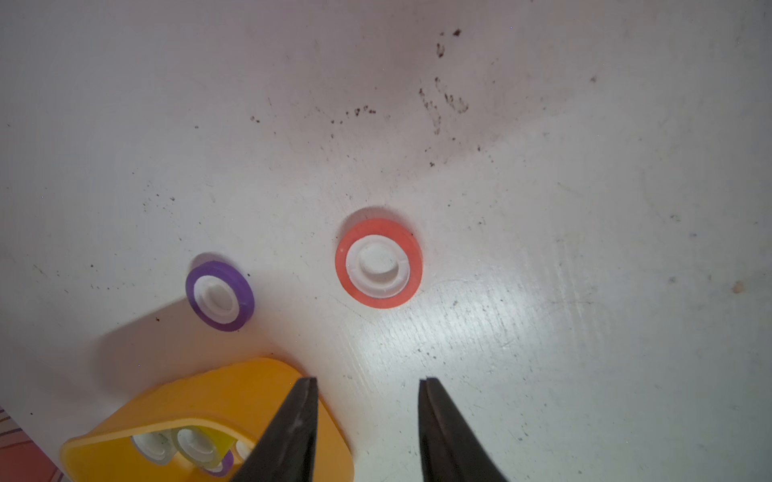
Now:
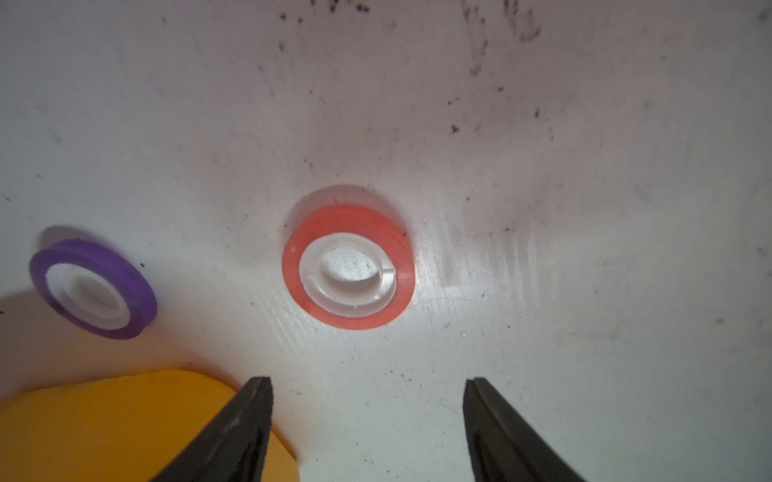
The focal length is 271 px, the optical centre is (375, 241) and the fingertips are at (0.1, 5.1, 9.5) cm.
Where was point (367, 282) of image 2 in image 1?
[391, 272]
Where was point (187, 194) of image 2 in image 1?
[279, 223]
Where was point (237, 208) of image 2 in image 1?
[307, 229]
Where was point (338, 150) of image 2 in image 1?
[366, 186]
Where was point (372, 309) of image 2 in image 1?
[396, 290]
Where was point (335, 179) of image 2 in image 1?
[365, 203]
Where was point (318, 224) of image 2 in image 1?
[356, 232]
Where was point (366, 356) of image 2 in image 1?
[397, 336]
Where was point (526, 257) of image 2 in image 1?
[498, 242]
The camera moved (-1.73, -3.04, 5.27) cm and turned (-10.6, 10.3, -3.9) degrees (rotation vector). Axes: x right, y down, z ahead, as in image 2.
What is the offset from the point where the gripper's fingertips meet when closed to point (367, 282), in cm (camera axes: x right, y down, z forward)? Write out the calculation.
In image 1: (391, 272)
Lens distortion: small
Corrected for the turn = (391, 272) rotated by (10.6, -10.3, 3.9) degrees = (342, 221)
Disparity in y = 221 - 282 = -61 px
Pixels from centre = 221 - 241 = -20 px
Depth = (focal length * move down - pixels from centre * move ahead) / disparity = (271 * (-3.04) - (-20) * 5.27) / (-61) = (-823.84 - (-105.4)) / (-61) = -718.44 / (-61) = 11.8 cm
Right of the camera = (x - centre x) * depth / focal length = (367 - 375) * 11.8 / 271 = -0.3 cm
Down from the camera = (y - centre y) * depth / focal length = (282 - 241) * 11.8 / 271 = 1.8 cm
From the fingertips = (right, down, depth) - fingertips = (-0.3, 1.8, 11.8) - (0.1, 5.1, 9.5) = (-0.4, -3.3, 2.3) cm
Between the fingers? no
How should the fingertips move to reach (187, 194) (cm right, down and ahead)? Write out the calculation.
In image 1: (279, 223)
Lens distortion: small
Corrected for the turn = (279, 223) rotated by (10.6, -10.3, 3.9) degrees = (219, 158)
Disparity in y = 158 - 194 = -36 px
Pixels from centre = 158 - 241 = -83 px
Depth = (focal length * move down - pixels from centre * move ahead) / disparity = (271 * (-3.04) - (-83) * 5.27) / (-36) = (-823.84 - (-437.41)) / (-36) = -386.43 / (-36) = 10.7 cm
Right of the camera = (x - centre x) * depth / focal length = (187 - 375) * 10.7 / 271 = -7.4 cm
Down from the camera = (y - centre y) * depth / focal length = (194 - 241) * 10.7 / 271 = -1.9 cm
From the fingertips = (right, down, depth) - fingertips = (-7.4, -1.9, 10.7) - (0.1, 5.1, 9.5) = (-7.5, -7.0, 1.2) cm
Between the fingers? no
